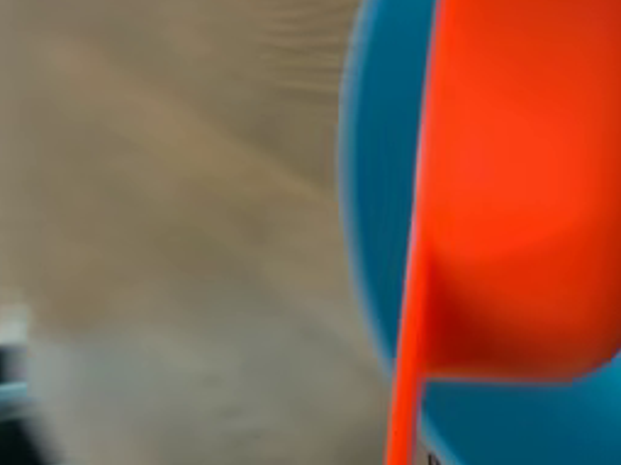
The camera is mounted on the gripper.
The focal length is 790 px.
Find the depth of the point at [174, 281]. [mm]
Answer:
Roughly 577 mm
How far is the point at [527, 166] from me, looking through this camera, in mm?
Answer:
Roughly 88 mm
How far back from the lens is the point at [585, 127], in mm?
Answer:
Roughly 88 mm
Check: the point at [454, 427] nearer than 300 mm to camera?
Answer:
Yep
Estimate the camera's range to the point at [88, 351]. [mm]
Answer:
Roughly 734 mm
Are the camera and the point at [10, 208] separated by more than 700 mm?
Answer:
Yep
